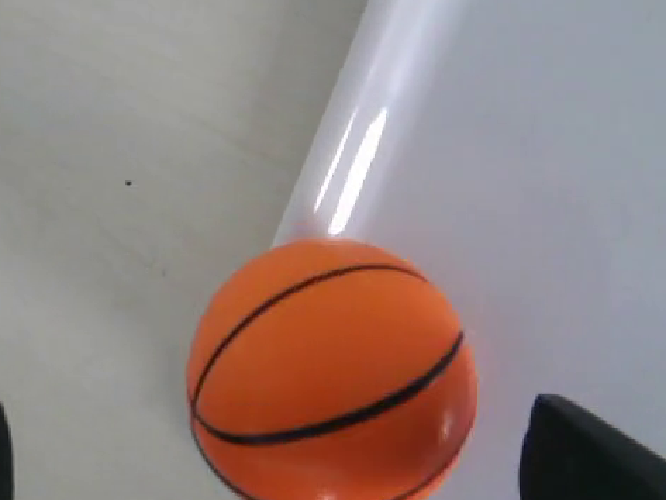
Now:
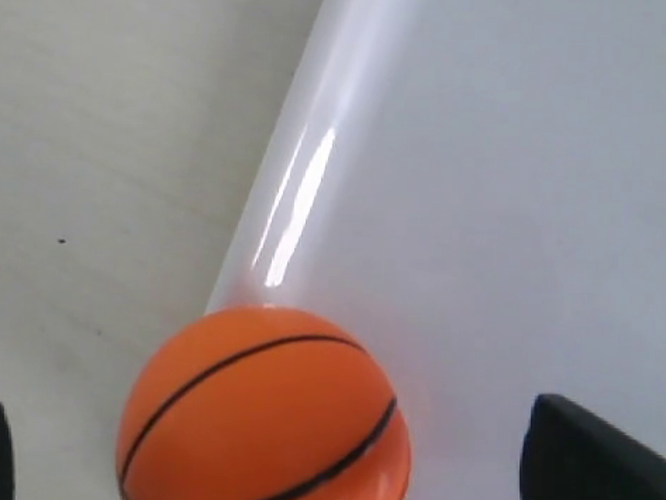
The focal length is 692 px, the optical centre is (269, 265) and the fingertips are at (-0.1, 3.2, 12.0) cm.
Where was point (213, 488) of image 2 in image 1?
[280, 407]
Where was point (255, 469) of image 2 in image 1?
[321, 392]
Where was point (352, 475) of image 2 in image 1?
[418, 404]
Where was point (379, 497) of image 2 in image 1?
[444, 429]
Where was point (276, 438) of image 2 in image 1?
[343, 363]
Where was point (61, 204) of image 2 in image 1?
[129, 148]
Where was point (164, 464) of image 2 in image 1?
[234, 384]
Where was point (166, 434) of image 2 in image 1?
[238, 356]
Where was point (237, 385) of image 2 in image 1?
[306, 310]
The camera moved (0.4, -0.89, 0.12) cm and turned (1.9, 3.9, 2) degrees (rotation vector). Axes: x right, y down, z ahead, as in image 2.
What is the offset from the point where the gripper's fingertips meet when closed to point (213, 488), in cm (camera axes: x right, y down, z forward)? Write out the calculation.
In image 1: (280, 407)
Lens distortion: small
Corrected for the turn = (280, 407) rotated by (-1.9, -3.9, -2) degrees = (238, 432)
Shift in y = 432 - 488 = -56 px
Pixels from centre = 432 - 265 = 167 px
Depth = (focal length * move down - pixels from centre * move ahead) / shift = (692 * (-0.89) - 167 * 0.12) / (-56) = (-615.88 - 20.04) / (-56) = -635.92 / (-56) = 11.4 cm
Right of the camera = (x - centre x) * depth / focal length = (213 - 269) * 11.4 / 692 = -0.9 cm
Down from the camera = (y - centre y) * depth / focal length = (488 - 265) * 11.4 / 692 = 3.7 cm
From the fingertips = (right, down, depth) - fingertips = (-0.9, 3.7, 11.4) - (-0.1, 3.2, 12.0) = (-0.8, 0.5, -0.6) cm
Between the fingers? yes
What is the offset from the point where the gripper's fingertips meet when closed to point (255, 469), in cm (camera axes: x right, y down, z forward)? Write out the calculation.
In image 1: (321, 392)
Lens distortion: small
Corrected for the turn = (321, 392) rotated by (-1.9, -3.9, -2) degrees = (279, 414)
Shift in y = 414 - 469 = -55 px
Pixels from centre = 414 - 265 = 149 px
Depth = (focal length * move down - pixels from centre * move ahead) / shift = (692 * (-0.89) - 149 * 0.12) / (-55) = (-615.88 - 17.88) / (-55) = -633.76 / (-55) = 11.5 cm
Right of the camera = (x - centre x) * depth / focal length = (255 - 269) * 11.5 / 692 = -0.2 cm
Down from the camera = (y - centre y) * depth / focal length = (469 - 265) * 11.5 / 692 = 3.4 cm
From the fingertips = (right, down, depth) - fingertips = (-0.2, 3.4, 11.5) - (-0.1, 3.2, 12.0) = (-0.1, 0.2, -0.5) cm
Between the fingers? yes
